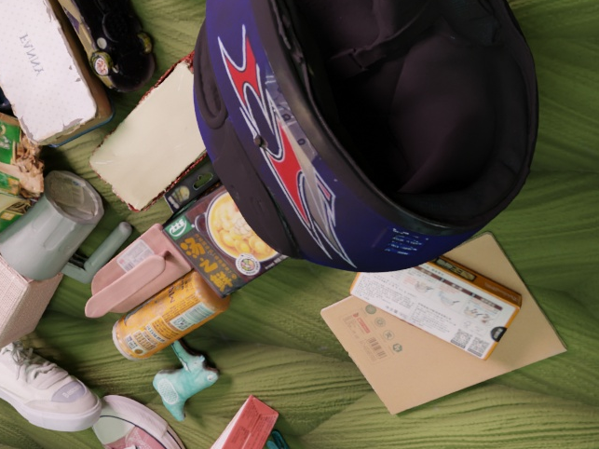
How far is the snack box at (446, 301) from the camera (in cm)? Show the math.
Edges: (359, 273), (498, 341)
Actual span ~ 15.4 cm
Span in the image = sqrt((498 - 359)**2 + (341 - 273)**2) = 155 px
Focal length ~ 850 px
Depth = focal length * actual span / span in the image = 850 * 15.4 / 155 = 84.5 cm
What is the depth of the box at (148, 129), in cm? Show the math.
Edges: (89, 164), (192, 61)
Actual span ~ 14.7 cm
Span in the image = sqrt((192 - 89)**2 + (164 - 61)**2) = 146 px
Depth = focal length * actual span / span in the image = 850 * 14.7 / 146 = 85.6 cm
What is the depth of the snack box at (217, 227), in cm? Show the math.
Edges: (177, 184), (254, 279)
Actual span ~ 12.9 cm
Span in the image = sqrt((254 - 177)**2 + (279 - 184)**2) = 122 px
Depth = focal length * actual span / span in the image = 850 * 12.9 / 122 = 89.9 cm
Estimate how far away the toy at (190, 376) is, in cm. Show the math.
Edges: (204, 356), (163, 405)
Actual span ~ 7.7 cm
Span in the image = sqrt((204 - 163)**2 + (405 - 356)**2) = 64 px
Depth = focal length * actual span / span in the image = 850 * 7.7 / 64 = 102.3 cm
